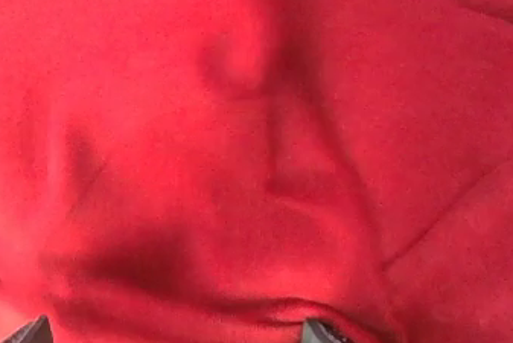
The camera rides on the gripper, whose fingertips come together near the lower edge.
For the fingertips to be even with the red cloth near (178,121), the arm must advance 3.2 cm.
